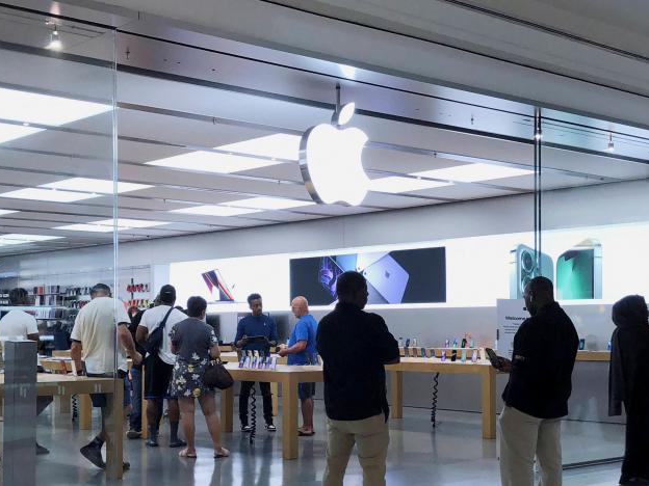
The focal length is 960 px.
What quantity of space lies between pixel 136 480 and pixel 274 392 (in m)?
4.57

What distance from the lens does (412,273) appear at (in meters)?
14.8

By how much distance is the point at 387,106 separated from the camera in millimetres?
7313

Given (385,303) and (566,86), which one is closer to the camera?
(566,86)

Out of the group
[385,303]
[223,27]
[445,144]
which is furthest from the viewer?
[385,303]

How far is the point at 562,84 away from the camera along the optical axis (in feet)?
23.9

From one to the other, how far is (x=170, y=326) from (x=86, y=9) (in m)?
4.91

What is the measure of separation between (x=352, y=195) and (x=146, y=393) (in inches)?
149

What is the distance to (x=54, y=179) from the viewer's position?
560cm

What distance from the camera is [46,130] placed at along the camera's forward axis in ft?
15.9

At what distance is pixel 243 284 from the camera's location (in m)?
17.5

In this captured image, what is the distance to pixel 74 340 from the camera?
5.84 m

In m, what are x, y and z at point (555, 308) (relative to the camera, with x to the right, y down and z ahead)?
(1.42, 0.40, 5.93)

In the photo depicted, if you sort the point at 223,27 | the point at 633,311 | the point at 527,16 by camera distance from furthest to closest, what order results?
the point at 633,311 → the point at 527,16 → the point at 223,27

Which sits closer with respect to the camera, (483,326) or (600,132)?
(600,132)

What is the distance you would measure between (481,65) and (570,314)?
2.49 metres

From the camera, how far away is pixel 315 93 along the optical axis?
270 inches

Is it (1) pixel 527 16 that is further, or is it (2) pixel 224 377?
(2) pixel 224 377

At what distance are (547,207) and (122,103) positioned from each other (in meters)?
3.53

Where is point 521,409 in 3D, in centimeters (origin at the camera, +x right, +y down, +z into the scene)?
(120, 101, 587)

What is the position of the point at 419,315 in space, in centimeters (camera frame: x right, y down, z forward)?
(143, 109, 1448)

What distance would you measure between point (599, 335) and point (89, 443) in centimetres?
461

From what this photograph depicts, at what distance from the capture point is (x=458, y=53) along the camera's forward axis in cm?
642
